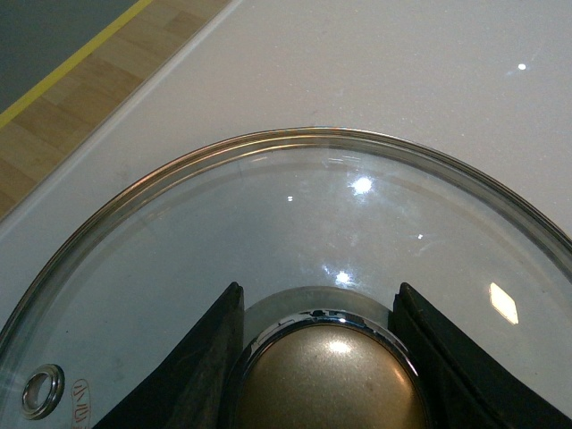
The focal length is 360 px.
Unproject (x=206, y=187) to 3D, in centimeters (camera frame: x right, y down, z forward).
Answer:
(-3.8, -1.6, 17.3)

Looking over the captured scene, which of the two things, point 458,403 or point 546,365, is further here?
point 546,365

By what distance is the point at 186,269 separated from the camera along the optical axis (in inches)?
6.33

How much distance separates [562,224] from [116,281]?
0.665 feet

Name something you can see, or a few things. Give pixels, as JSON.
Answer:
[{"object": "glass lid", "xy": [267, 222]}]

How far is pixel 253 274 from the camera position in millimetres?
161

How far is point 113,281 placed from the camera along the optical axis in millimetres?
155

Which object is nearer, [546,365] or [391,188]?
[546,365]

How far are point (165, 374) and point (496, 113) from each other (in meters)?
0.213

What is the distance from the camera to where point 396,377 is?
0.248ft

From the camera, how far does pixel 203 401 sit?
0.063 meters

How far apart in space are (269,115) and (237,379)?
0.157 meters

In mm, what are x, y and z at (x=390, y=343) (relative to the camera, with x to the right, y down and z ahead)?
(24, 28, 80)

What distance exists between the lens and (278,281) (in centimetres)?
15.9

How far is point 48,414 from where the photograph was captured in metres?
0.128

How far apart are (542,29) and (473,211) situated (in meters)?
0.158

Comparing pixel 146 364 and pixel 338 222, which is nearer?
pixel 146 364

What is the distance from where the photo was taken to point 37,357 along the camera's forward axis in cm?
13.7
